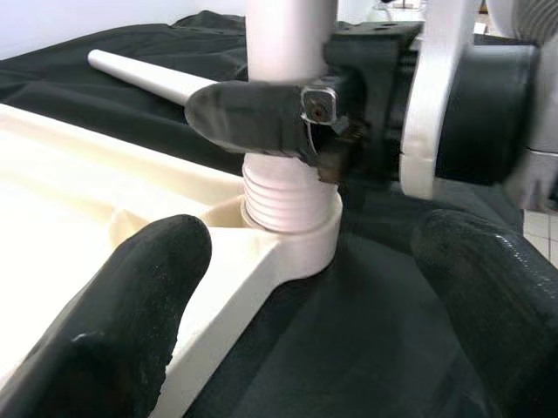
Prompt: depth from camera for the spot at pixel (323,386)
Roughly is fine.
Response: 0.15 m

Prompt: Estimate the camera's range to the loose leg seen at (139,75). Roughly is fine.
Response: 0.38 m

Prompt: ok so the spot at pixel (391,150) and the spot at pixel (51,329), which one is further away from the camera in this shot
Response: The spot at pixel (391,150)

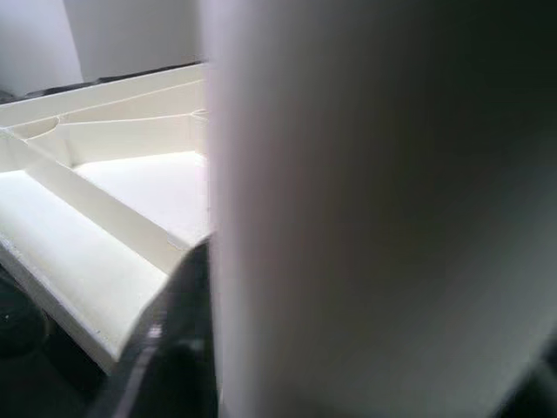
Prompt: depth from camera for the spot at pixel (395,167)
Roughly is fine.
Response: 0.05 m

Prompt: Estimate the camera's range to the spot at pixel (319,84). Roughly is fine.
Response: 0.05 m

